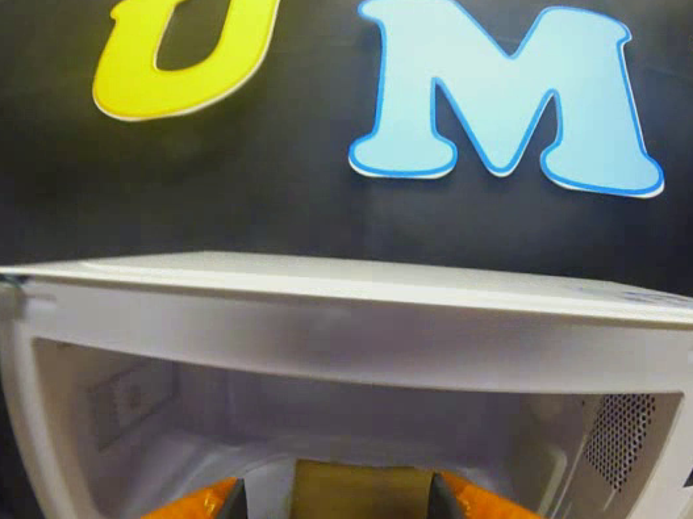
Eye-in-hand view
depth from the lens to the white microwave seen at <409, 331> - 116mm
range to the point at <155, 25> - 490mm
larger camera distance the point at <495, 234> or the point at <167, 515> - the point at <495, 234>
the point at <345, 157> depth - 454mm
